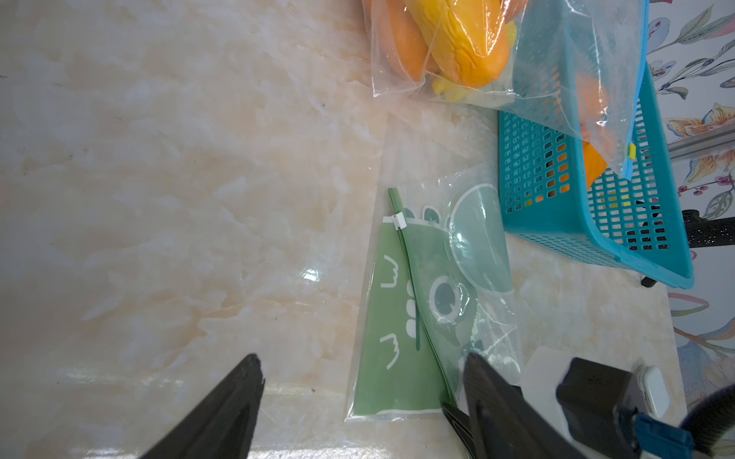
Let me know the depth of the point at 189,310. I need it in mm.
164
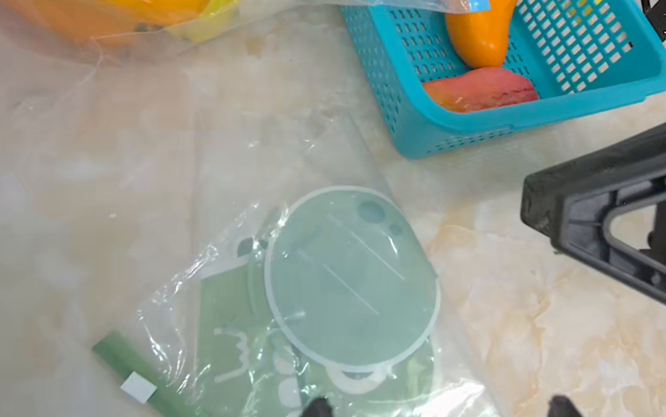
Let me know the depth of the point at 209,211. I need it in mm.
303
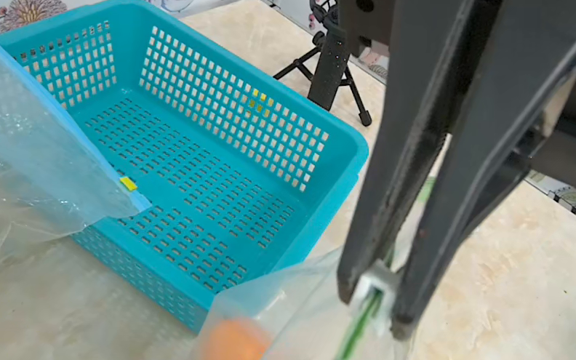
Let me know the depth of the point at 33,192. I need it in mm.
370
